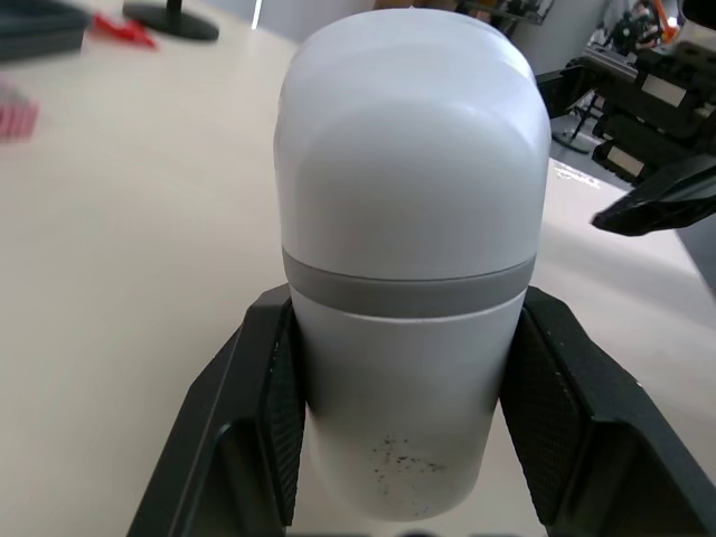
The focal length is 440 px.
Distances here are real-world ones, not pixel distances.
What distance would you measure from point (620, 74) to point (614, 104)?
0.013 m

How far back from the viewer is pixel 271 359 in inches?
2.56

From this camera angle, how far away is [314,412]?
84 millimetres

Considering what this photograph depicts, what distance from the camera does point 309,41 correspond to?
0.229 feet

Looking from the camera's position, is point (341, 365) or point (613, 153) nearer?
point (341, 365)

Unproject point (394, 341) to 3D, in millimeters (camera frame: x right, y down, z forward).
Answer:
(5, 11, 65)

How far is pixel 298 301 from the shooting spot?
71 millimetres

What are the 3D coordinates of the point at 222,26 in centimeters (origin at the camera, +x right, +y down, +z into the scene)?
(-17.5, -30.6, 54.7)

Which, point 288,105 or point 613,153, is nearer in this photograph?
point 288,105

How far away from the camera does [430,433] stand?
77 mm

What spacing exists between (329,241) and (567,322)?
0.137 ft

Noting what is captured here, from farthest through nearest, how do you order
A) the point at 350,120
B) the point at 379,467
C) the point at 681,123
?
the point at 681,123
the point at 379,467
the point at 350,120

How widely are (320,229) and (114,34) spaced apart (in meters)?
0.420

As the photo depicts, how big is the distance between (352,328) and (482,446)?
0.043 meters

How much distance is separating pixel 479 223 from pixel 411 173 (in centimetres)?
1.2

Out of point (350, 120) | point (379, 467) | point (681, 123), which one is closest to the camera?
point (350, 120)

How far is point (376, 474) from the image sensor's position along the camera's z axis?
82 millimetres

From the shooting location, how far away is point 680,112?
164 mm

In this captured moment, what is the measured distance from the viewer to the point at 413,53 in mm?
61

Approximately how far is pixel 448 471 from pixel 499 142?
0.199 ft

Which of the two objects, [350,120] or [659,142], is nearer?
[350,120]

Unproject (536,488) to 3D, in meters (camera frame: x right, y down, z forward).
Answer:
(0.029, 0.036, 0.070)

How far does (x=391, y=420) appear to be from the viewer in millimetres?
75
